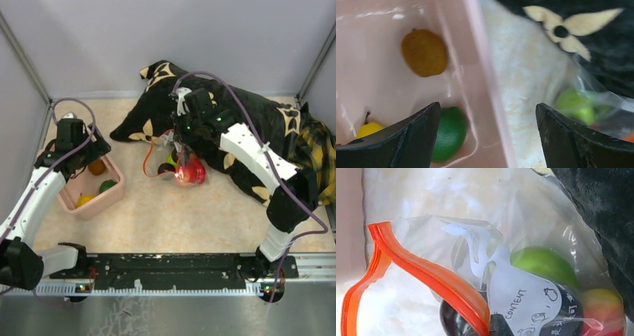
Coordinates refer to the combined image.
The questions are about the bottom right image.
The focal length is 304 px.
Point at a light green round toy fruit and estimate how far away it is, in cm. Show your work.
Location: (544, 265)
Edges: (515, 252), (574, 273)
Span in pixels = sqrt((574 - 515)**2 + (273 - 252)**2) = 63 px
Physical span ~ 6.3 cm
Distance from the camera = focal length * physical span / span in pixels = 304 * 6.3 / 63 = 30.4 cm
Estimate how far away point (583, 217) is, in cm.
29.8
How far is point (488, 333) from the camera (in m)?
0.11
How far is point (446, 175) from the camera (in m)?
0.36
